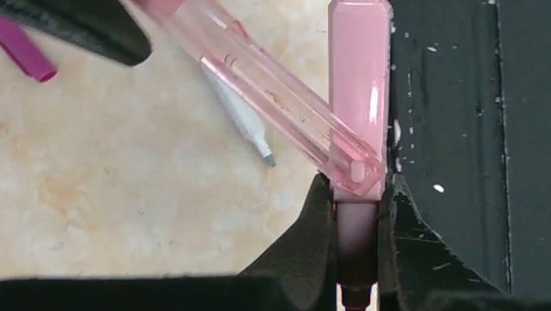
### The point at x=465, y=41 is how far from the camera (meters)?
Approximately 0.287 m.

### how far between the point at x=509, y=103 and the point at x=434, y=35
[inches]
It's about 2.2 in.

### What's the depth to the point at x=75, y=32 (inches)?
Around 4.5 in.

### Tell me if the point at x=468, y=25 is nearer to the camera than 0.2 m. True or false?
False

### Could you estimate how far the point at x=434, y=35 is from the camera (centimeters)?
Around 28.9 cm.

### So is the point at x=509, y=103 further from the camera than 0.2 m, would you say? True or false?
True

